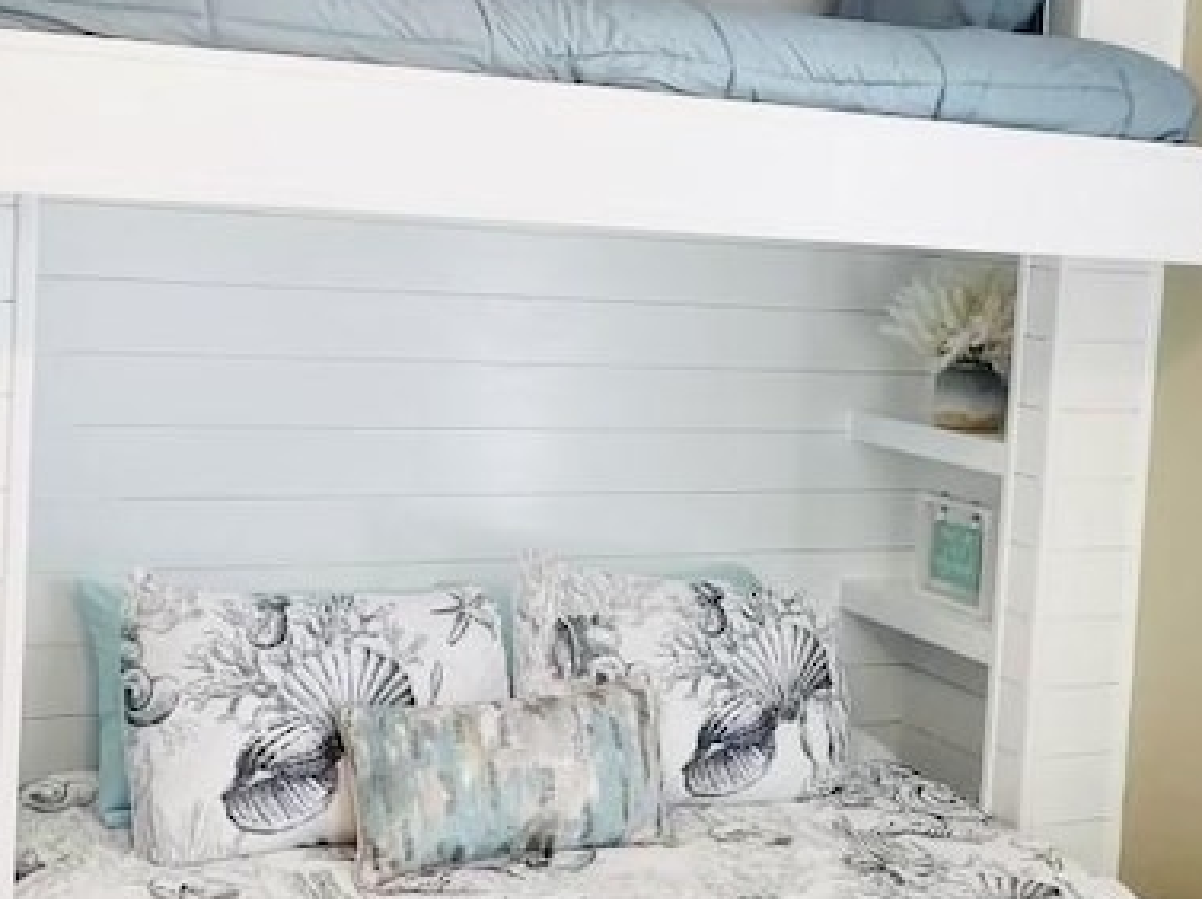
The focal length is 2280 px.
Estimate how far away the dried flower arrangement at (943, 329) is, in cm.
389.3
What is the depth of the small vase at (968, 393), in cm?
388.3
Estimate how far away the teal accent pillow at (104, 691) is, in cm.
331.9
